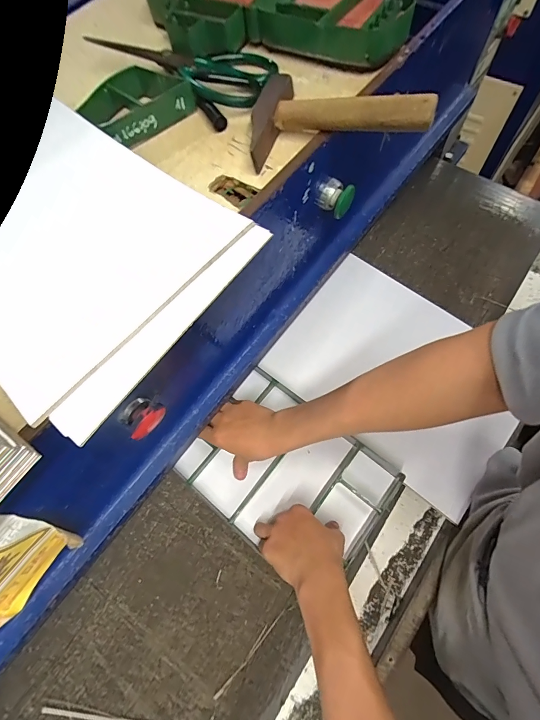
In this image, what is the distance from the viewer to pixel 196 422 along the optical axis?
17.46 inches

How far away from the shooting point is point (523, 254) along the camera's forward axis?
667 mm

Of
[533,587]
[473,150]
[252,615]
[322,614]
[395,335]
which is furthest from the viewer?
[473,150]

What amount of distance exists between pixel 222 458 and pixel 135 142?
0.414 metres

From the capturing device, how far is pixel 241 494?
51.0cm

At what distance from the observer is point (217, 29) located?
37.9 centimetres

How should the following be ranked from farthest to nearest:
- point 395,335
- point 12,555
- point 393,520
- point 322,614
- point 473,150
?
point 473,150, point 395,335, point 393,520, point 322,614, point 12,555

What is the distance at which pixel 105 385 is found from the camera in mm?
222

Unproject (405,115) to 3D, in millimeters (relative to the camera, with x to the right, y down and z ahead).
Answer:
(116, -210, 301)

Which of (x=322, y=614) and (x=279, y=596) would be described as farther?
(x=279, y=596)

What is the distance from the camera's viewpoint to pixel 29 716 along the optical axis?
44.0 centimetres

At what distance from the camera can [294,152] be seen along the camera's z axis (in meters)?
0.349

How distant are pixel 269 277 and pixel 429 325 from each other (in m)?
0.350

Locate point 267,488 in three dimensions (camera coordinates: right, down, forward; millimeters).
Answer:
(-4, 189, 516)

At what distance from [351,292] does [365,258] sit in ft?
0.251

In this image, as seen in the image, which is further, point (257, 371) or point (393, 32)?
point (257, 371)

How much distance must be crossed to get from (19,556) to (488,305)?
0.741 m

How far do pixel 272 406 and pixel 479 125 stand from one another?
1.369 meters

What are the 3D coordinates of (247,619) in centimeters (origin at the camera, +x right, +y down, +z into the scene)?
(-3.0, 34.8, 47.1)

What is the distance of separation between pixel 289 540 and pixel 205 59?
1.830 feet

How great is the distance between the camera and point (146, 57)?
37.3 centimetres

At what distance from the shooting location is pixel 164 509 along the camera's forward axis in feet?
1.722

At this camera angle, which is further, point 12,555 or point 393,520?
point 393,520
